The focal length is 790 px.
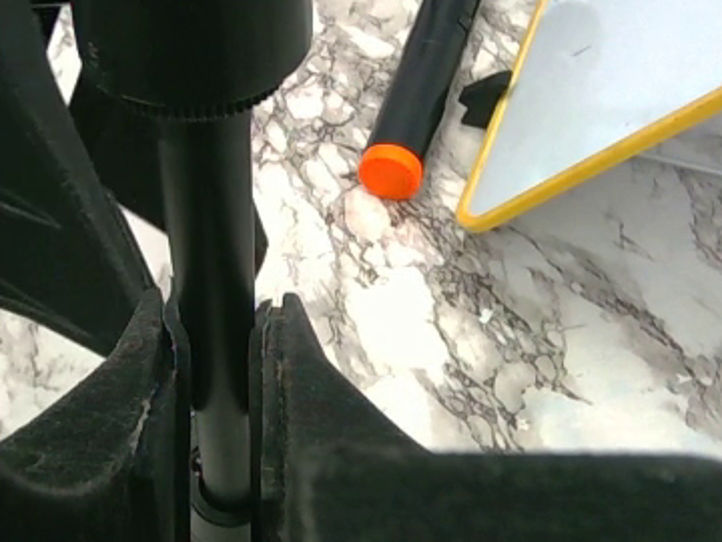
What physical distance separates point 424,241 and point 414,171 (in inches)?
1.40

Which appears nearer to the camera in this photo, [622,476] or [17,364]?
[622,476]

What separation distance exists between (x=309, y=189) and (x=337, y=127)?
0.171 ft

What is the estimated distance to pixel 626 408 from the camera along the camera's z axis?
351 millimetres

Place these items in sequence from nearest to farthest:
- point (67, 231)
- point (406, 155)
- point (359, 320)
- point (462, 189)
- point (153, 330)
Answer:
1. point (153, 330)
2. point (67, 231)
3. point (359, 320)
4. point (406, 155)
5. point (462, 189)

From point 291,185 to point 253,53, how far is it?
1.157ft

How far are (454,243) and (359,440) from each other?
32.6 cm

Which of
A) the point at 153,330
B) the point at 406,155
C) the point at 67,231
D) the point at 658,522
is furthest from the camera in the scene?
the point at 406,155

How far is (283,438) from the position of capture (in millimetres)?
81

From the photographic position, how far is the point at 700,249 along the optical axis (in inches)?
15.97

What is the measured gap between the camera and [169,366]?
104 mm

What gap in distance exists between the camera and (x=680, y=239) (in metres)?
0.41

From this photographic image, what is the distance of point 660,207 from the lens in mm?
422

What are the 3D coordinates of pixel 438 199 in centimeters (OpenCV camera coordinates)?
(4.0, -3.8, 42.1)

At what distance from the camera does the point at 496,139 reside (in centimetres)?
40.3

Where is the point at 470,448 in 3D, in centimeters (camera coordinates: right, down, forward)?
(4.4, 7.2, 33.7)

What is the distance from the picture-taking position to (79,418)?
8.5 cm

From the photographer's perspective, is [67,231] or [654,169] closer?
[67,231]

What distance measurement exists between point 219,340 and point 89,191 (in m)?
0.07

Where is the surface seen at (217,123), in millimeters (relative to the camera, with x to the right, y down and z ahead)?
(-16, -16, 86)

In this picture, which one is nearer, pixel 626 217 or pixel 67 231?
pixel 67 231

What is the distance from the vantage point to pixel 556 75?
39.3cm

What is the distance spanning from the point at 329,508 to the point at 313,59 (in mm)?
482
